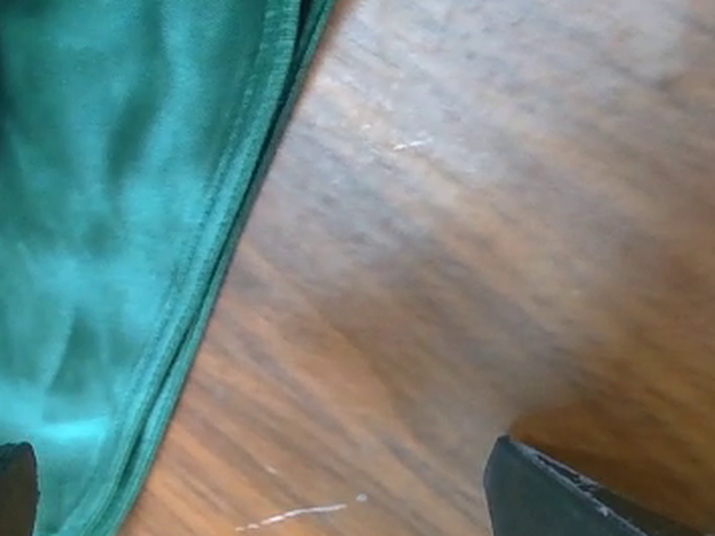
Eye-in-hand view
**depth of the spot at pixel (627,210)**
12.9 cm

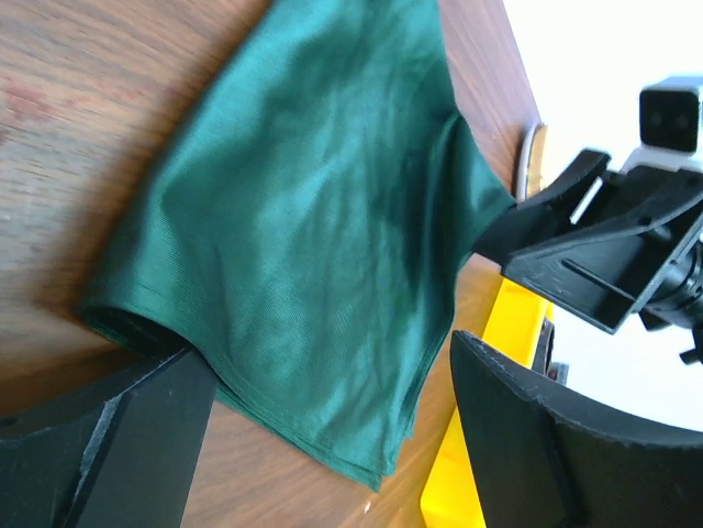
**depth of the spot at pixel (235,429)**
17.4 cm

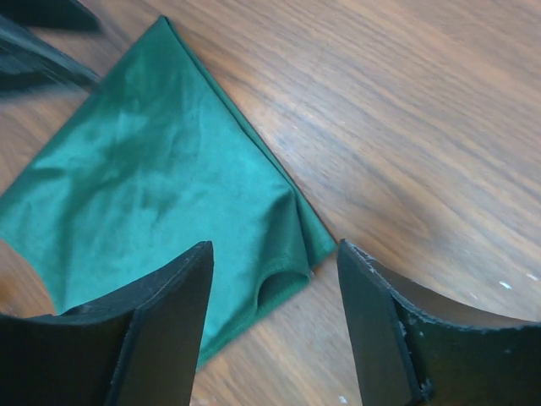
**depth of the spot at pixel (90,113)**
29.8 cm

